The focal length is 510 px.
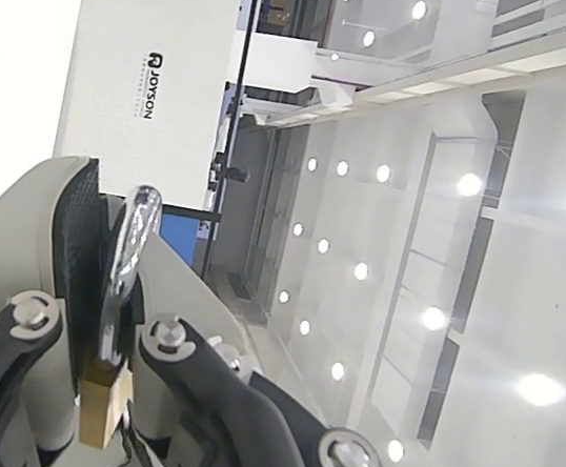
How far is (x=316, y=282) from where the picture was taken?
11.893 m

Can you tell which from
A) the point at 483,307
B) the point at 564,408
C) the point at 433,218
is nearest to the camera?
the point at 564,408

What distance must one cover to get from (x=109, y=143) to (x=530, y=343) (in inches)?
292.32

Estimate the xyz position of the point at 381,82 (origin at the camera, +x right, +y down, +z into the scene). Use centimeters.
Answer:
(197.0, -312.4, 1134.8)

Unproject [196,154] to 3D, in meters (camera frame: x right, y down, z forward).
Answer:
(-0.500, -0.477, 3.022)

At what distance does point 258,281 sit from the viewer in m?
12.409

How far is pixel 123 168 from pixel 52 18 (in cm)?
258.0

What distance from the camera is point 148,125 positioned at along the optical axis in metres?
2.918

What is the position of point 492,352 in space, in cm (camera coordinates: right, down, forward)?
(307.5, 180.4, 894.5)

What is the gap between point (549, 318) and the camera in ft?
27.362

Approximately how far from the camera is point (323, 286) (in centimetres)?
1170.9

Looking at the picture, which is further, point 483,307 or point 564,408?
point 483,307

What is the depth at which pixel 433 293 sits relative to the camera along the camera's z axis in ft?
32.897

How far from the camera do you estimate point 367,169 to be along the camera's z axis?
38.000ft

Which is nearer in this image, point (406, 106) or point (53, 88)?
point (53, 88)

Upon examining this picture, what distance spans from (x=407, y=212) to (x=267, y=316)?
12.690 feet

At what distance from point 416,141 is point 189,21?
8.639 metres

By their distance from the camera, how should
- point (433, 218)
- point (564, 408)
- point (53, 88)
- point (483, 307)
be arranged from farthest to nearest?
point (433, 218)
point (483, 307)
point (564, 408)
point (53, 88)

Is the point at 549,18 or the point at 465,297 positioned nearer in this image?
the point at 549,18

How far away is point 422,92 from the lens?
10.661 metres

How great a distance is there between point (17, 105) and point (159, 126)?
2.602 meters

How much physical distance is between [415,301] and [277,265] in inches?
129.04

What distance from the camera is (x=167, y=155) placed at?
298.5 cm
